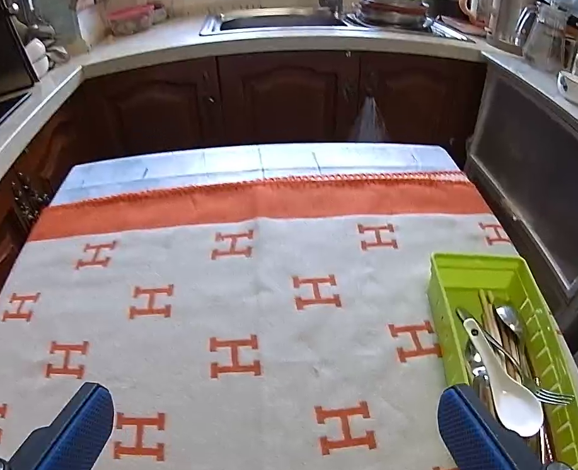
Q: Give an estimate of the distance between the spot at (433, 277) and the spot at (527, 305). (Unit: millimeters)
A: The straight-line distance between the spot at (433, 277) and the spot at (527, 305) is 114 mm.
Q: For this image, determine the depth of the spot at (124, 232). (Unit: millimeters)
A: The estimated depth of the spot at (124, 232) from the camera is 470 mm.
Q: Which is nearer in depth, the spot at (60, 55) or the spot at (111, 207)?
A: In the depth comparison of the spot at (60, 55) and the spot at (111, 207), the closer one is the spot at (111, 207).
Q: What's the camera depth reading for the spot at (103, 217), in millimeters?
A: The spot at (103, 217) sits 494 mm from the camera.
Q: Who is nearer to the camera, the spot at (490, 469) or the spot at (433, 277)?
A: Between the spot at (490, 469) and the spot at (433, 277), the lens is nearest to the spot at (490, 469).
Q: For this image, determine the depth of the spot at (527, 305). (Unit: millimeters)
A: From the lens, the spot at (527, 305) is about 351 mm away.
